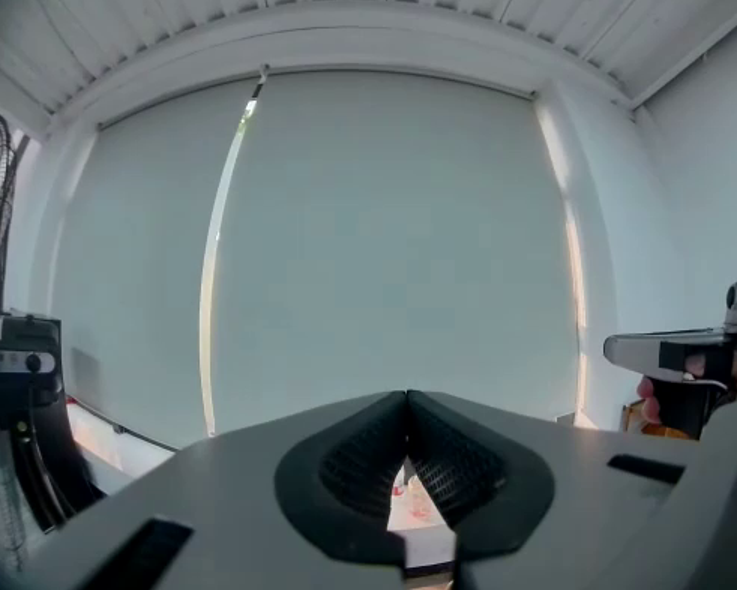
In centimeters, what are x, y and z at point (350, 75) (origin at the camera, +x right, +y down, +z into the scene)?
(-17.7, -139.6, 110.7)

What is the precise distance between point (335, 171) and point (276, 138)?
1.412 feet

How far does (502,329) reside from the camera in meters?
0.961

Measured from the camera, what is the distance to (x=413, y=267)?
3.288ft

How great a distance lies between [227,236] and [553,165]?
1937mm

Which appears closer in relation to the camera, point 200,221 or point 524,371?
point 524,371

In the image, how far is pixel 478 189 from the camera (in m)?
1.016

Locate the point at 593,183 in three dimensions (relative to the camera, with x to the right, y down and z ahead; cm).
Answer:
(119.1, -59.7, 77.1)

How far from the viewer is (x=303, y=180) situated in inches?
41.67

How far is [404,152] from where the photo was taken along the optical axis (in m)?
1.048

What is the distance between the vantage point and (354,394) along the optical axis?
97.7cm

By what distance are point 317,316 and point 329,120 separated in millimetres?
1061

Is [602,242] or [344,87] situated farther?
[344,87]

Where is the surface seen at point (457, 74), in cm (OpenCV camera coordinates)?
(53.4, -149.4, 105.3)

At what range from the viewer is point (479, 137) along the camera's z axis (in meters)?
1.040

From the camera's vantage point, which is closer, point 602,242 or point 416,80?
point 602,242

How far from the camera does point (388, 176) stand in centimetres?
104.0

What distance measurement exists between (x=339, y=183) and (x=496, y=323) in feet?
3.346

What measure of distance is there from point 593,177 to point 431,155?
934 mm

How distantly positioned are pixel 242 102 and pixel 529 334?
218.9cm

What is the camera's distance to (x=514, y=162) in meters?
1.021
